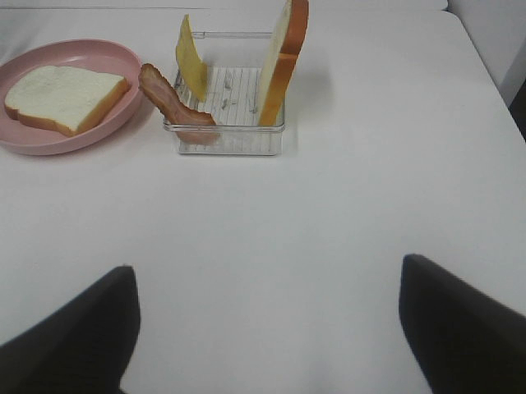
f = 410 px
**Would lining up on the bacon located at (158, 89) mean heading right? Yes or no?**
no

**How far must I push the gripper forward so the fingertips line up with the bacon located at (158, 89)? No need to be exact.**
Roughly 0.34 meters.

